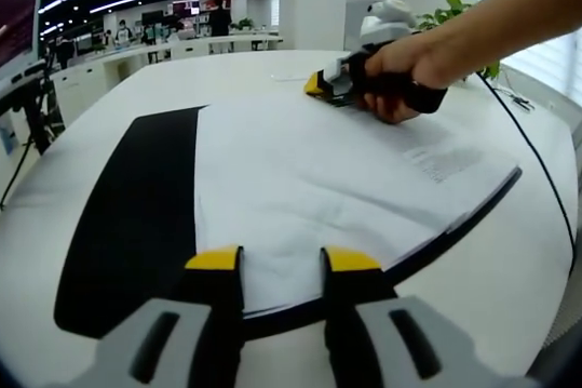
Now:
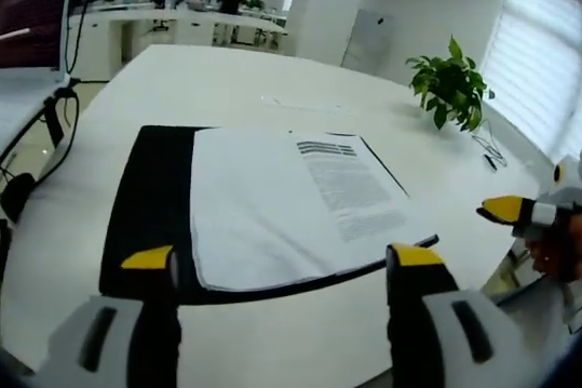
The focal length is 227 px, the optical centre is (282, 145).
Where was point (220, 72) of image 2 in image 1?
[221, 68]
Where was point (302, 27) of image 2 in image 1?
[296, 31]
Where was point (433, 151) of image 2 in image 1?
[467, 99]
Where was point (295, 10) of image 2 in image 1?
[284, 17]
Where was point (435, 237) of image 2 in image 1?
[518, 170]
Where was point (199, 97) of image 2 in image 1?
[200, 86]
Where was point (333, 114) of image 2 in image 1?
hidden
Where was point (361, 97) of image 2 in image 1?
hidden
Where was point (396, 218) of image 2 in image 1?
[474, 151]
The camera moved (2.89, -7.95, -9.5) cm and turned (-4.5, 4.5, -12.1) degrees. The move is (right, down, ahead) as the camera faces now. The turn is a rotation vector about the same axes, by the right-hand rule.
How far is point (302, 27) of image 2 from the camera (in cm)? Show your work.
Same point in image 1: (296, 31)
Lens distortion: too large to triangulate
Depth: about 253.4 cm
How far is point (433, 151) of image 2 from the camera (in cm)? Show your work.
Same point in image 1: (467, 99)
Lens distortion: too large to triangulate
Depth: about 59.6 cm
